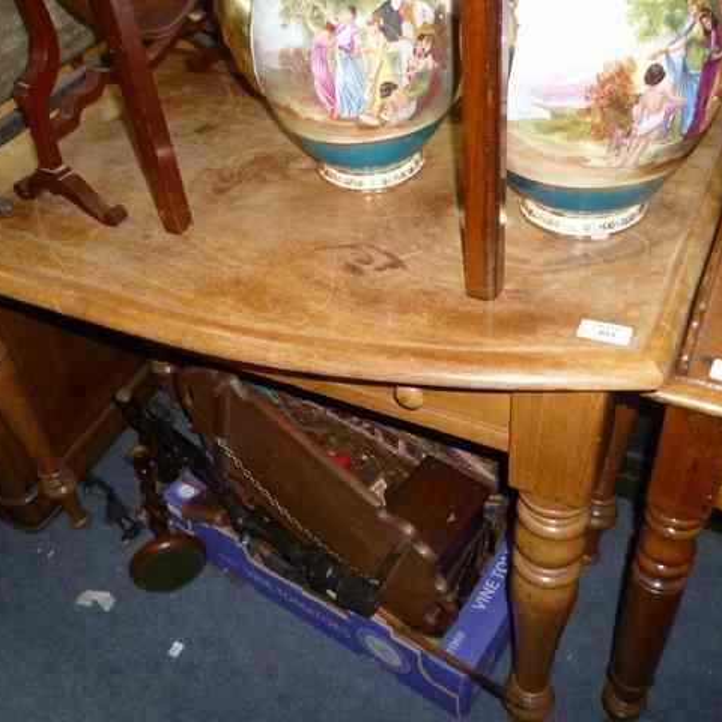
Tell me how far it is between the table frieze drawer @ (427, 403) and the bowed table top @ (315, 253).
0.23 meters
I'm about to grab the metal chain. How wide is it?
0.01 meters
